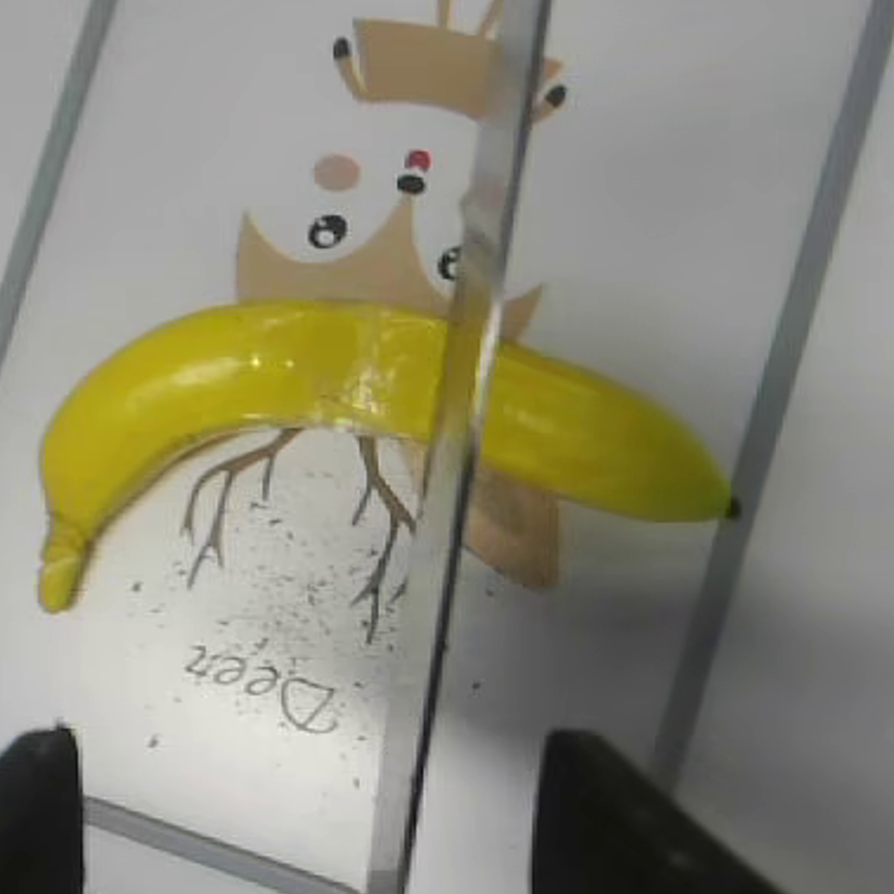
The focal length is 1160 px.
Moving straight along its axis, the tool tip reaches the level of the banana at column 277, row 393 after 0.189 metres.
